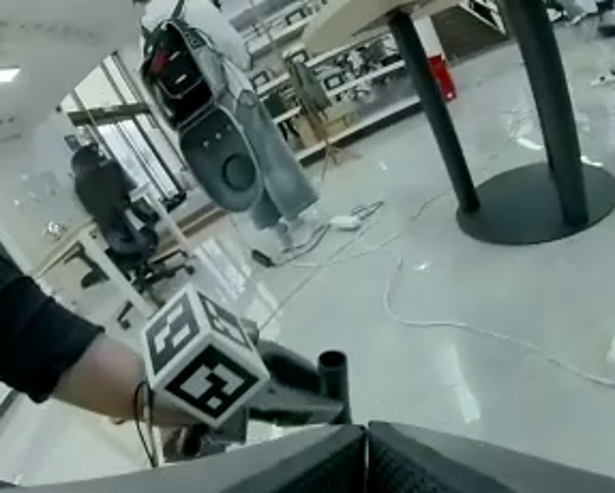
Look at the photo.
[request] I want to know how far pixel 337,247 is from the camera.
(1) 146 cm
(2) 277 cm
(3) 77 cm
[reply] 1
[request] Which object, pixel 253,118 or pixel 217,221, has more distance to the camera?
(1) pixel 253,118
(2) pixel 217,221
[reply] 2
[request] Depth reading at pixel 369,378?
(1) 73 cm
(2) 38 cm
(3) 20 cm
[reply] 1
[request] Which has the lower depth value, pixel 472,127 or pixel 367,50?
(1) pixel 367,50
(2) pixel 472,127
[reply] 2
[request] How far into the scene is pixel 577,67, counting from the camera?
(1) 331 cm
(2) 212 cm
[reply] 2
[request] Tell me how far it is between pixel 577,67 and pixel 472,127.
(1) 40 cm
(2) 152 cm
(3) 20 cm
(4) 78 cm
[reply] 2
